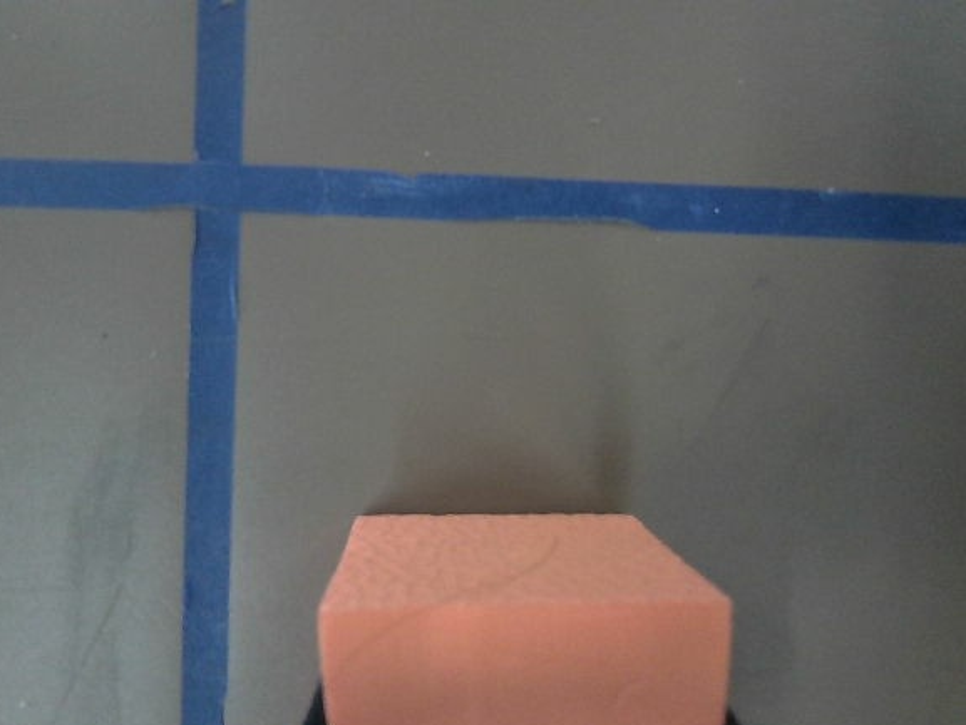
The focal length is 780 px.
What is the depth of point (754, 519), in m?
0.171
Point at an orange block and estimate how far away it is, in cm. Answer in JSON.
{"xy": [516, 660], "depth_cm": 10.8}
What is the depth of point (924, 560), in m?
0.172
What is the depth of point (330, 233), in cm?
16.5
